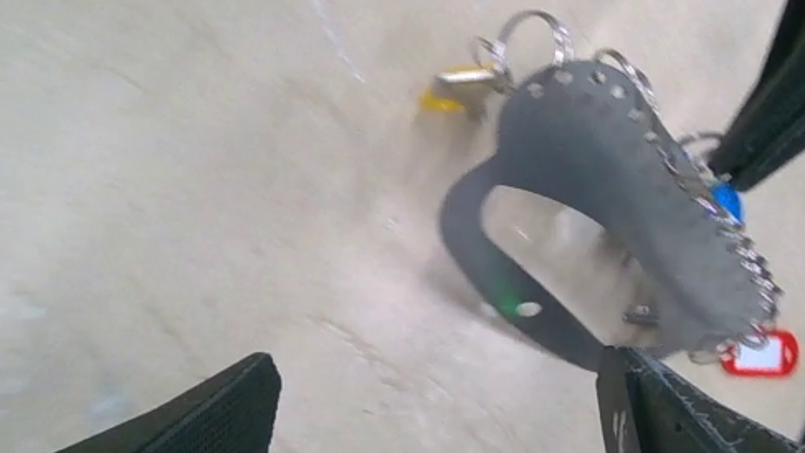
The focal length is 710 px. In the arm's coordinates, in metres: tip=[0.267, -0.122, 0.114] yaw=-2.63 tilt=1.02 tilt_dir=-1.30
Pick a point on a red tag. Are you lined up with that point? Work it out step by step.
Red tag: pixel (769, 362)
Spot straight below the gripper: (345, 352)
Gap right in the image: about 0.197 m
Gap up in the image: about -0.005 m
Image right, in the arm's axes = (cos(yaw), sin(yaw)) = (cos(-2.63), sin(-2.63)) = (-0.872, -0.490)
Image up, in the arm's axes = (-sin(yaw), cos(yaw)) = (0.490, -0.872)
Move = gap right * image right + gap up * image up = 0.197 * (-0.872, -0.490) + (-0.005) * (0.490, -0.872) = (-0.174, -0.092) m
New position = tip + move = (0.267, -0.122) + (-0.174, -0.092) = (0.093, -0.214) m
Distance to move = sqrt((-0.174)^2 + (-0.092)^2) = 0.197 m
Lined up (within 0.02 m)? 0.197 >= 0.02, so no
